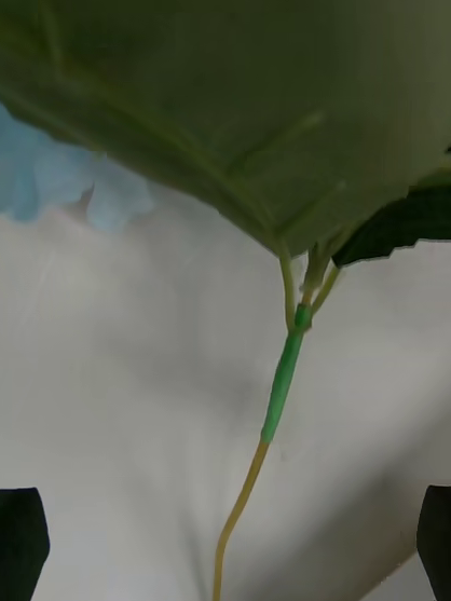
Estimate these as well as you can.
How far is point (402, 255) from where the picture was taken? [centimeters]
14.5 centimeters.

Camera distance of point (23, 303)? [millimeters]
166 millimeters.

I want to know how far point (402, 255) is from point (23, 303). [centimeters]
14.3 centimeters.

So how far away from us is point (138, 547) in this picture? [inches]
7.5 inches.

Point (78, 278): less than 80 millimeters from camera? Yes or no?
No.

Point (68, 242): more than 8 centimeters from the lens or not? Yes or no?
Yes.

